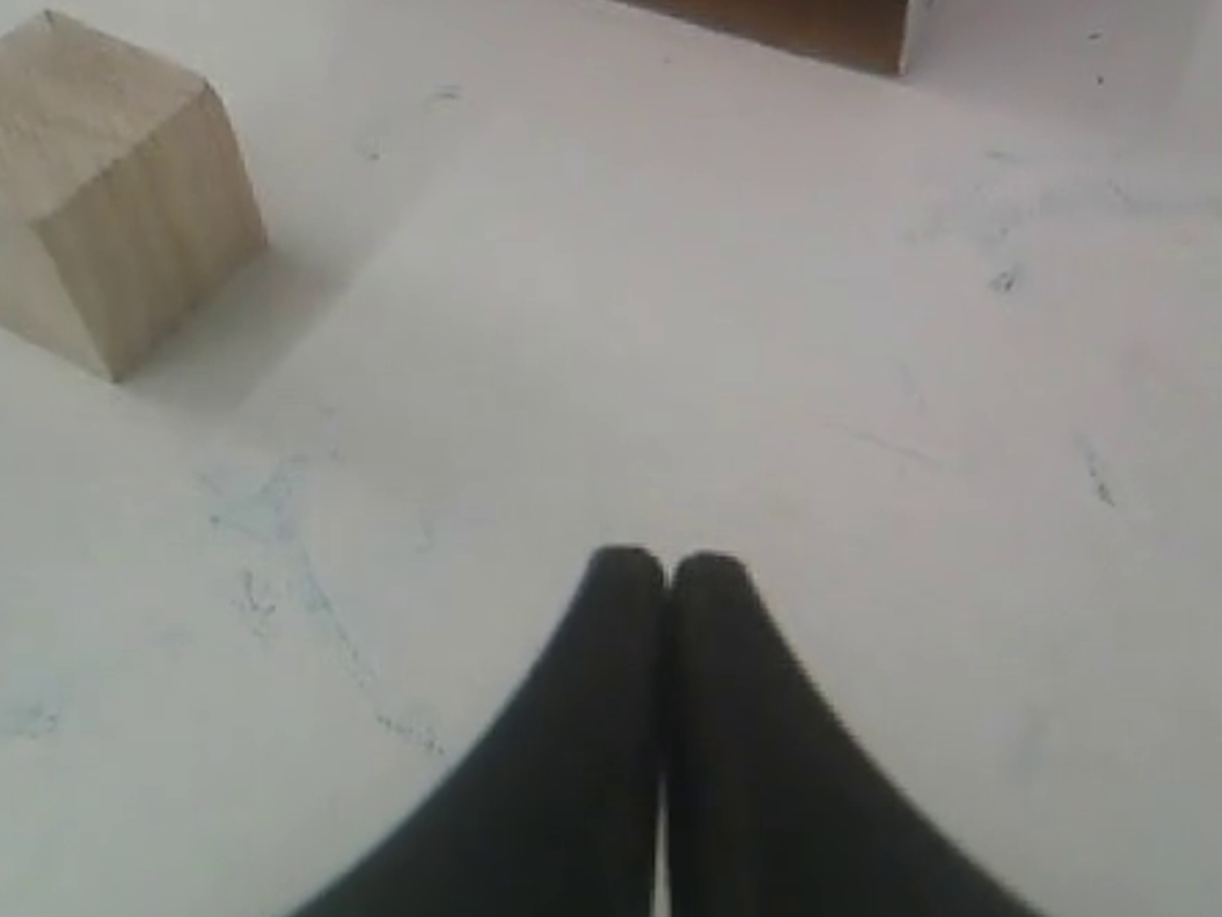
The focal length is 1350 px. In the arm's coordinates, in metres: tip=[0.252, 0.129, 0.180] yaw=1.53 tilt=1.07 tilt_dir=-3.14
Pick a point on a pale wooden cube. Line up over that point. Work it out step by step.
Pale wooden cube: at (70, 180)
Going straight down, the gripper lands: below the image
Error right in the image ≈ -0.152 m
Error up in the image ≈ 0.183 m
Image right, in the arm's axes = (cos(yaw), sin(yaw)) = (cos(1.53), sin(1.53)) = (0.041, 0.999)
Image up, in the arm's axes = (-sin(yaw), cos(yaw)) = (-0.999, 0.041)
Move = error right × image right + error up × image up = -0.152 × (0.041, 0.999) + 0.183 × (-0.999, 0.041) = (-0.189, -0.144) m
New position = tip + move = (0.252, 0.129) + (-0.189, -0.144) = (0.063, -0.015) m
Distance to move = √((-0.189)² + (-0.144)²) = 0.238 m
Lined up before the move (within 0.02 m)? 0.238 ≥ 0.02, so no
